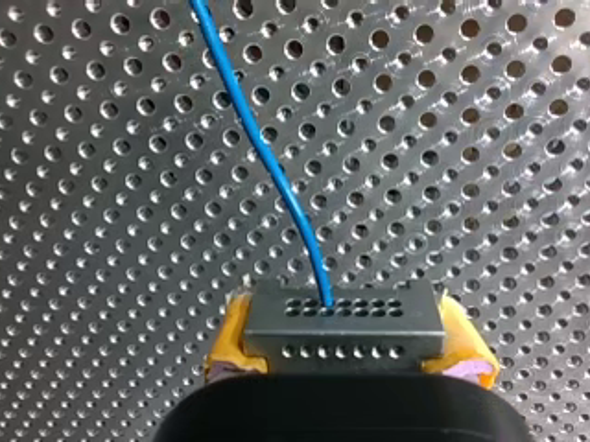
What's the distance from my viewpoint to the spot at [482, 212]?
about 28.7 centimeters
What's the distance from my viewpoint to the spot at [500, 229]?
about 29.0 centimeters
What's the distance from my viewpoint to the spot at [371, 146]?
about 28.4 centimeters
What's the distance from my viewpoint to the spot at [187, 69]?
about 27.7 centimeters
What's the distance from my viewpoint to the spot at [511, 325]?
about 32.0 centimeters
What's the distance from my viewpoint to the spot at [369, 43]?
about 25.6 centimeters
